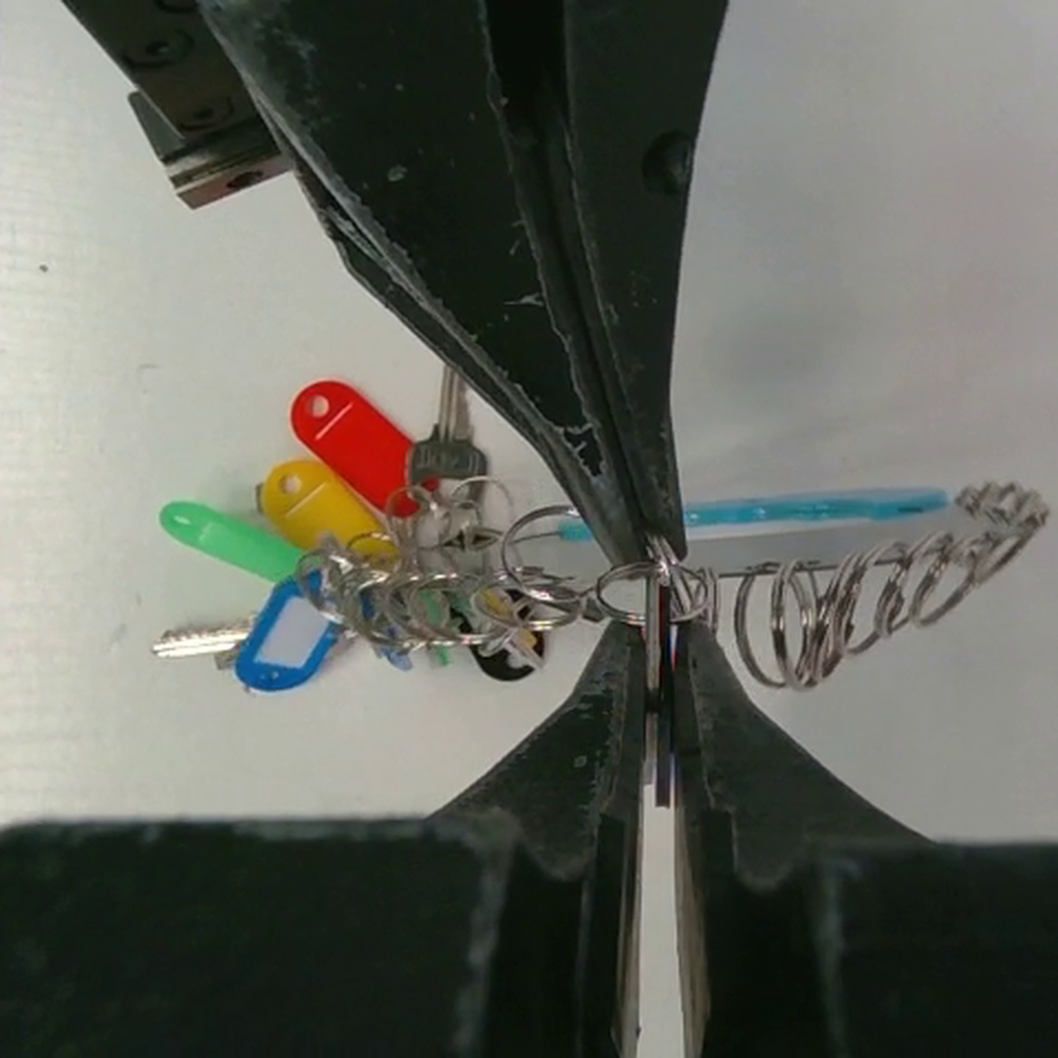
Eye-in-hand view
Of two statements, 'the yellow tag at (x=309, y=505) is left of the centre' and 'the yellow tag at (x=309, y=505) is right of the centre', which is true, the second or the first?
the first
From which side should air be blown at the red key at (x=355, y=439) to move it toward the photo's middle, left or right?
left
